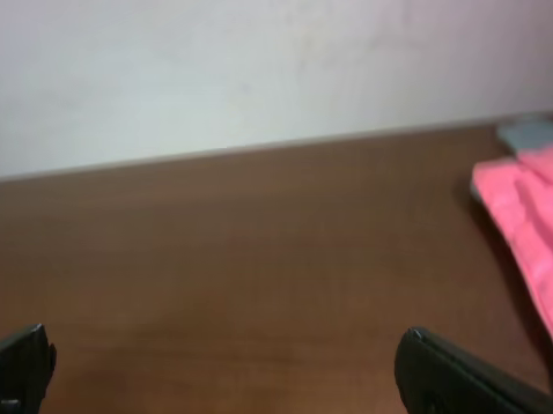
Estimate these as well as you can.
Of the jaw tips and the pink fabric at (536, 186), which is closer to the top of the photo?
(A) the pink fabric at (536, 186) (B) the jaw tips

A

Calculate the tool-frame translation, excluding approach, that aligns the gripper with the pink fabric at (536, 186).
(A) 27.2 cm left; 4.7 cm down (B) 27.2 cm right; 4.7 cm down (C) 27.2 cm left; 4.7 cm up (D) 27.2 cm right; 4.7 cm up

B

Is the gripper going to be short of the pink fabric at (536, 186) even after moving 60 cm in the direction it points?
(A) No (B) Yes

A

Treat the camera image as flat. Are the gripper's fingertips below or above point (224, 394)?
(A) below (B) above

B

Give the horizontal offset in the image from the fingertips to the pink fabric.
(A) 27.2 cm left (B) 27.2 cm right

B

